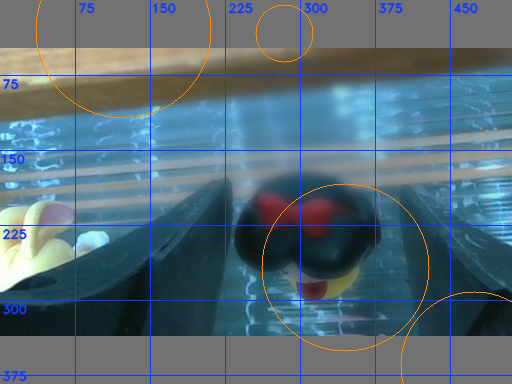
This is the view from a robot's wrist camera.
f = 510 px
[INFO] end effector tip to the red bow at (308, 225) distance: 2.6 centimeters
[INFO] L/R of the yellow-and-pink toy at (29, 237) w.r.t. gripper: Left
